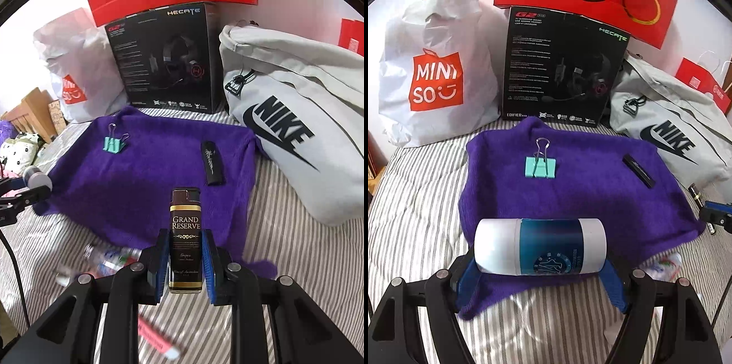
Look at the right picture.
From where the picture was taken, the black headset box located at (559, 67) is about 253mm away.
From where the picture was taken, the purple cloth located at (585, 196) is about 237mm away.
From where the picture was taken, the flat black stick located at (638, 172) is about 283mm away.
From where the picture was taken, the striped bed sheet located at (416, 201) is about 188mm away.
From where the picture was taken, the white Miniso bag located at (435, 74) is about 154mm away.
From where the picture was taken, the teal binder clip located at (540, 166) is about 238mm away.
